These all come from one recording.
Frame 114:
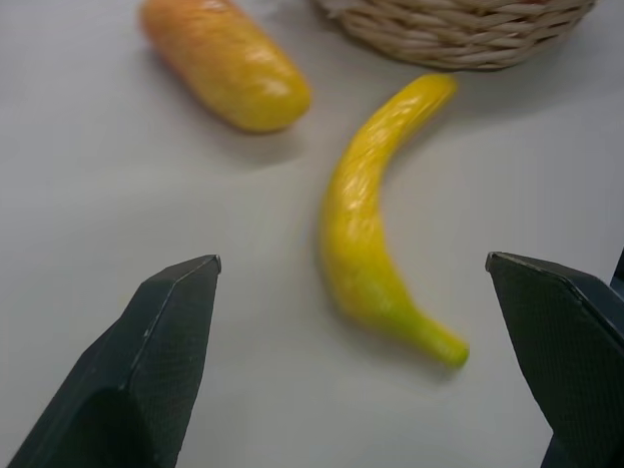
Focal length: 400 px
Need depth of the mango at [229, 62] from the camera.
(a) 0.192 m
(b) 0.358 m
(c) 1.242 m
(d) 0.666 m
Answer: a
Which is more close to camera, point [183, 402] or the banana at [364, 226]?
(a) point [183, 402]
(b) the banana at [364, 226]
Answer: a
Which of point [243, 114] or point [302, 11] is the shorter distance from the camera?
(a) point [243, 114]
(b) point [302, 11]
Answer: a
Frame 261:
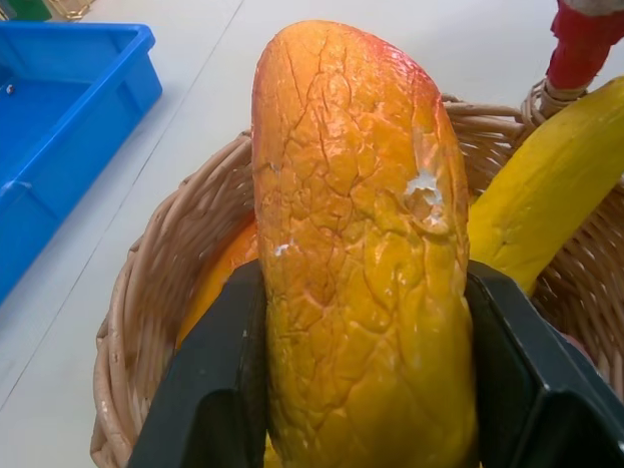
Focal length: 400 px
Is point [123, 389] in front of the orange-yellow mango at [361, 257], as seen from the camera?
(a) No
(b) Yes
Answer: a
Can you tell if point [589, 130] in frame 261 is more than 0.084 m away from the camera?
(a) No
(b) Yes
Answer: b
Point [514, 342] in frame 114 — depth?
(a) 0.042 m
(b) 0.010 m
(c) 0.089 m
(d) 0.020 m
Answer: c
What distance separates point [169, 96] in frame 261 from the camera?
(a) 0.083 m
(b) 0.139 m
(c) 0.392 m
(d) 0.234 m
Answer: c
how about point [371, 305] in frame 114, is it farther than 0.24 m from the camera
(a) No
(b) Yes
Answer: a
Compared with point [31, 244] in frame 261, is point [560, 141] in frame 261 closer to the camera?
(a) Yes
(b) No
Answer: a
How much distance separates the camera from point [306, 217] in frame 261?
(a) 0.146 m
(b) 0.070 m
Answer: b
